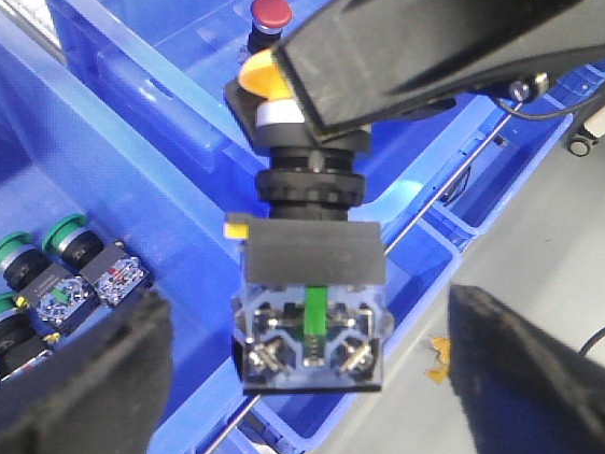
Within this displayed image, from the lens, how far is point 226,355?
401 millimetres

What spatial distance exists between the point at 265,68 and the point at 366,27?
0.040m

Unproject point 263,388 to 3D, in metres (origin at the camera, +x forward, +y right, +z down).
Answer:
(0.171, -0.012, 0.051)

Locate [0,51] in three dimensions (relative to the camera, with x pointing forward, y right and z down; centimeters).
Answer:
(31.4, -17.9, -10.4)

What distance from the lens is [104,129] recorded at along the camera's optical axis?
0.956 ft

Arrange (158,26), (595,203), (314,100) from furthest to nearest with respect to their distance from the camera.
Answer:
(595,203) → (158,26) → (314,100)

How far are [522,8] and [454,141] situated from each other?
19.7 centimetres

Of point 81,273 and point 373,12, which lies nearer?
point 373,12

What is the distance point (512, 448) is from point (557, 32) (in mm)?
99

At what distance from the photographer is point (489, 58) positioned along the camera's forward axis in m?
0.135

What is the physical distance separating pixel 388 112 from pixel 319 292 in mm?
58

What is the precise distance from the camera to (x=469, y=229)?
1008 millimetres

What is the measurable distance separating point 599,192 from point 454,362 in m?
1.841

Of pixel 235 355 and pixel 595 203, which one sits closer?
pixel 235 355

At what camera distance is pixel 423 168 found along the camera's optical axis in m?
0.313

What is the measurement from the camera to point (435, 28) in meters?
0.138

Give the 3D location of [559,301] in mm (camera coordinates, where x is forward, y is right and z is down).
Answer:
(1483, 708, 205)

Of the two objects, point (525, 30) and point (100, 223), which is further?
point (100, 223)

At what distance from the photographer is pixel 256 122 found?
177 millimetres

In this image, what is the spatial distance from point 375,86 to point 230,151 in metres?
0.189

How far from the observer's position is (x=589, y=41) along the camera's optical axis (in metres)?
0.132

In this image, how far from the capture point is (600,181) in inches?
68.06

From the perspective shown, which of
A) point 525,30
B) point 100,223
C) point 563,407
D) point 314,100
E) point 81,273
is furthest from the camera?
point 100,223
